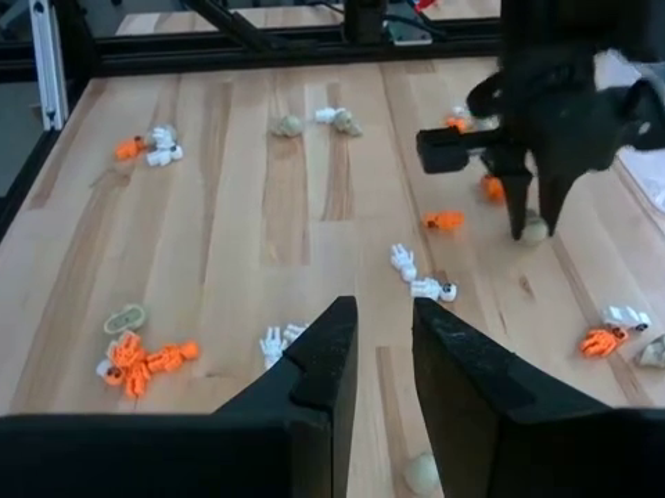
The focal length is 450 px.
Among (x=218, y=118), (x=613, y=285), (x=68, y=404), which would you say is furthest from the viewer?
(x=218, y=118)

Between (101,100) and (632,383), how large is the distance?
2.014 ft

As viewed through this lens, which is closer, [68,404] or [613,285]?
[68,404]

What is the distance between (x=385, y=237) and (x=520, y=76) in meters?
0.166

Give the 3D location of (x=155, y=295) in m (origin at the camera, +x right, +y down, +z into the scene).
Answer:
(-0.141, 0.037, 0.364)

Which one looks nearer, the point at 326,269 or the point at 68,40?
the point at 326,269

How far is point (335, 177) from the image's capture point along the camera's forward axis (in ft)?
1.461

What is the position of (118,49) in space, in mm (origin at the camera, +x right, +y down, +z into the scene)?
(-286, -268, 605)

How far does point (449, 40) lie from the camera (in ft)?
1.935

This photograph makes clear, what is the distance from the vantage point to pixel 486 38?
59.3cm

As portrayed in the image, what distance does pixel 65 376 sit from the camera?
1.056 ft

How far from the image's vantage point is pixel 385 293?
356 mm

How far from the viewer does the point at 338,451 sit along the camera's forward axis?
0.067 meters

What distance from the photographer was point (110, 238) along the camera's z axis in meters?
0.404

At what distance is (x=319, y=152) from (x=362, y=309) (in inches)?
7.73

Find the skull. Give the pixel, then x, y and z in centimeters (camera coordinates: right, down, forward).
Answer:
[534, 230], at (17.2, -1.6, 37.4)

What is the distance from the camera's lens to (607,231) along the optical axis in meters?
0.388
